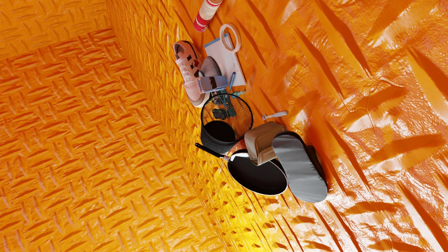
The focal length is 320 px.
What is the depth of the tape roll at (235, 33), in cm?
101.8
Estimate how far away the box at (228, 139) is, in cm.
138.4
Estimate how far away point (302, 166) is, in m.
0.856
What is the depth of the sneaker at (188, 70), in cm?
132.6
